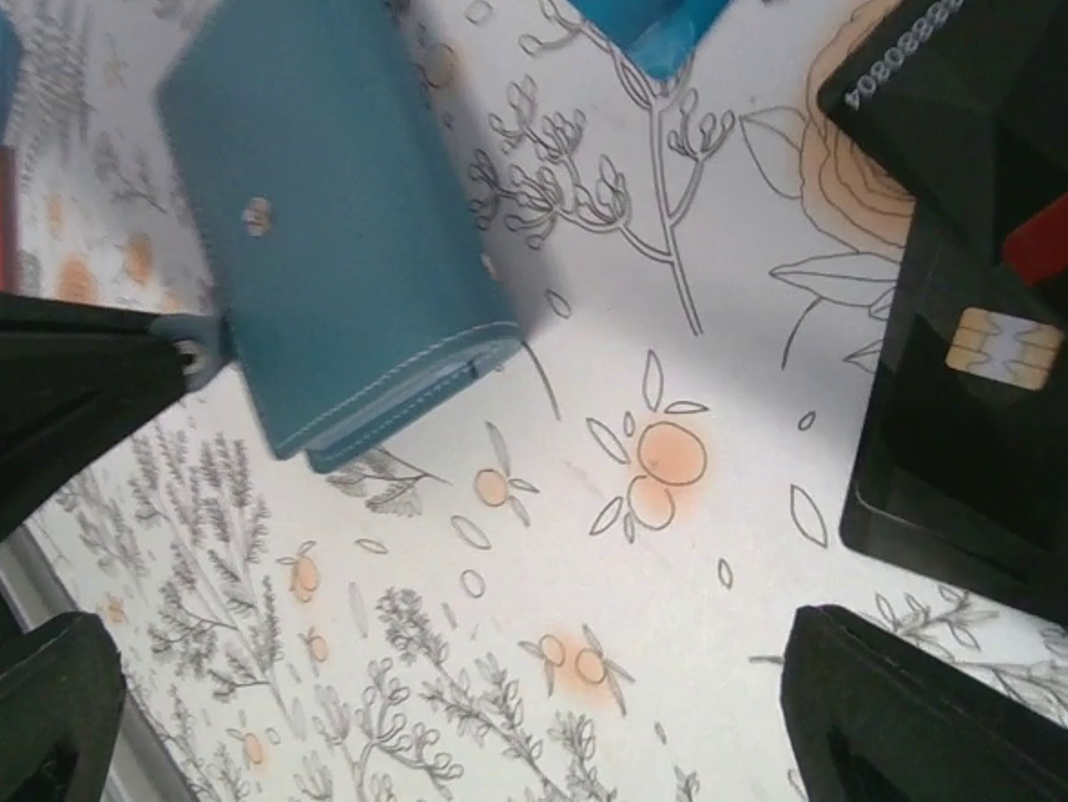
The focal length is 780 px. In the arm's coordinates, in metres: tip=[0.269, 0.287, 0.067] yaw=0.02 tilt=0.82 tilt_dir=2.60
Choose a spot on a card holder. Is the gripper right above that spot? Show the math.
Card holder: at (363, 303)
Spot straight below the gripper: (678, 556)
Error right in the picture: about -0.053 m
Error up in the picture: about 0.045 m
Picture right, in the arm's axes = (cos(yaw), sin(yaw)) = (cos(0.02), sin(0.02)) = (1.000, 0.020)
Picture up, in the arm's axes = (-sin(yaw), cos(yaw)) = (-0.020, 1.000)
Move = error right * picture right + error up * picture up = -0.053 * (1.000, 0.020) + 0.045 * (-0.020, 1.000) = (-0.054, 0.044) m
New position = tip + move = (0.269, 0.287) + (-0.054, 0.044) = (0.215, 0.331) m
Length of the move = sqrt((-0.054)^2 + 0.044^2) = 0.070 m
Lined up (within 0.02 m)? 0.070 >= 0.02, so no
